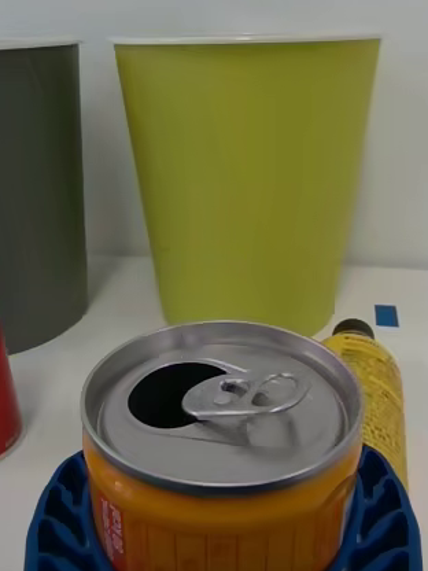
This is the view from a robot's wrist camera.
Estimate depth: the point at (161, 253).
428 mm.

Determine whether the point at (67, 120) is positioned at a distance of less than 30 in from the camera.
Yes.

